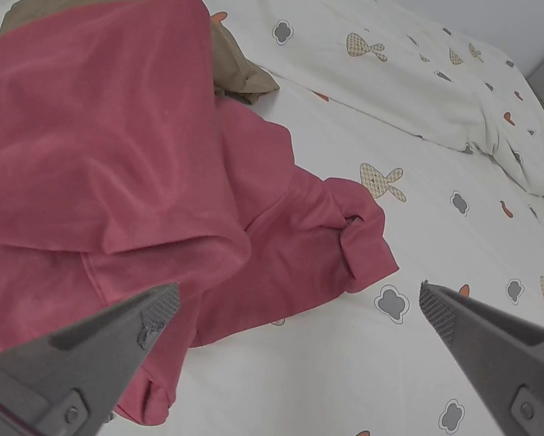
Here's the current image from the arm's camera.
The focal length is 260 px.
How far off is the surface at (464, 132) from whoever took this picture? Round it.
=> ~42 cm
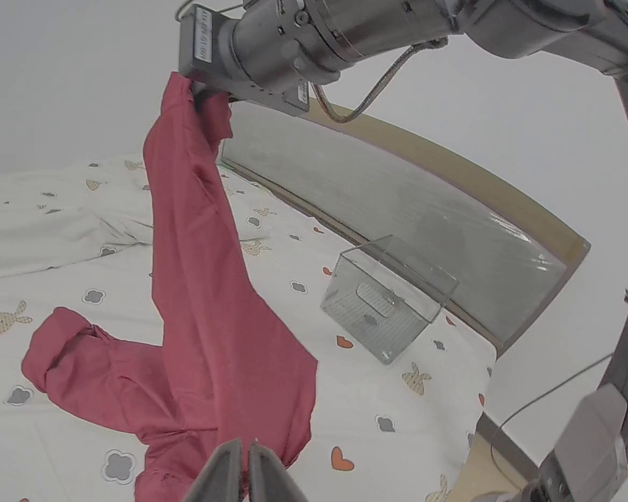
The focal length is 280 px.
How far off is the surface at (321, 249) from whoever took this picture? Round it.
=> ~92 cm
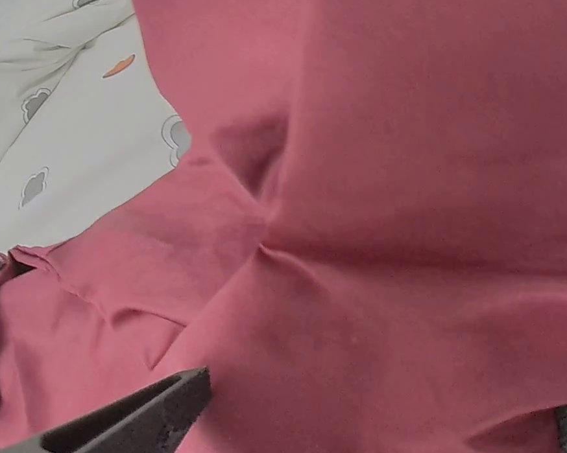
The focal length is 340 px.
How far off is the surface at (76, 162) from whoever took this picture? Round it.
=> ~28 cm
